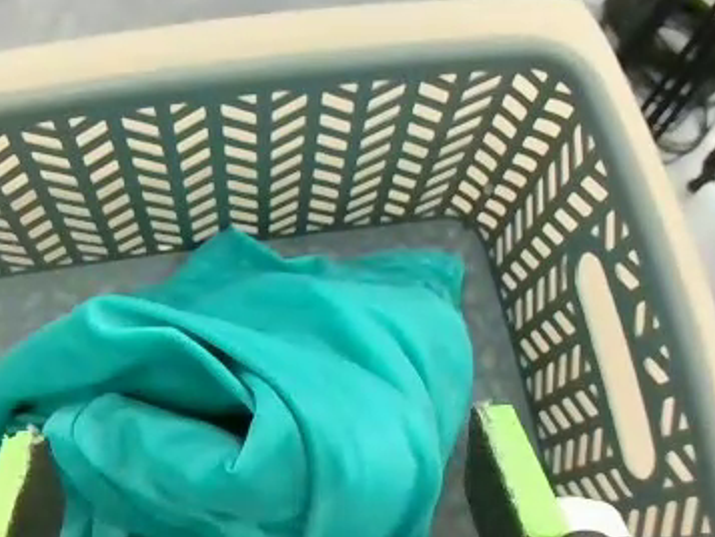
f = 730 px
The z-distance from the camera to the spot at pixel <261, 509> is 7.0 in.
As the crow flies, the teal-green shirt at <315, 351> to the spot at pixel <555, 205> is 5.0 in.
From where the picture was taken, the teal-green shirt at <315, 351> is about 8.1 in away.
